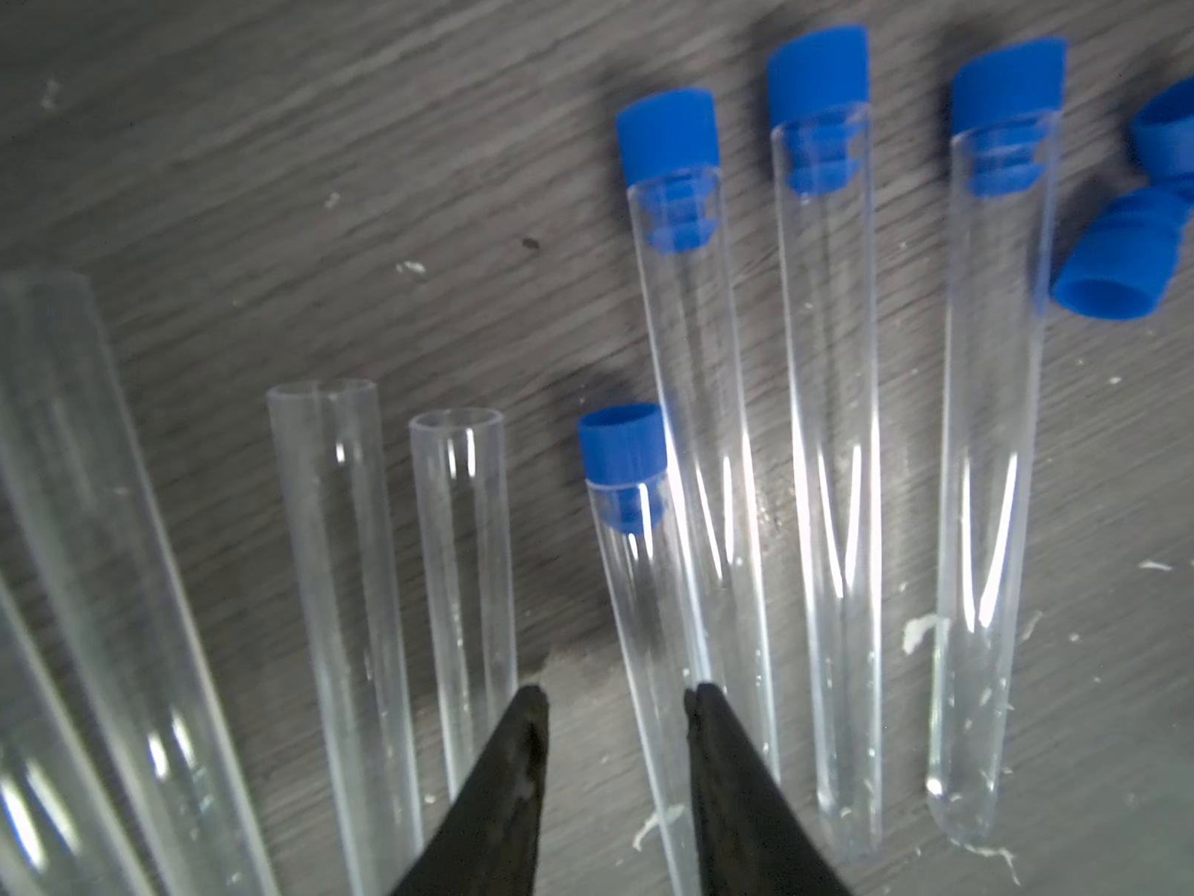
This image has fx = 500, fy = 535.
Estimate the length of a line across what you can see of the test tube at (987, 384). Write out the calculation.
Real size ≈ 17.5 cm
Opposite edges: (956, 842), (1010, 47)
Size in the image = √((1010 - 956)² + (842 - 47)²) = 797 px
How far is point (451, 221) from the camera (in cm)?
8.4
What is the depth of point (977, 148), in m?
0.087
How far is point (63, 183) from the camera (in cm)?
7.5
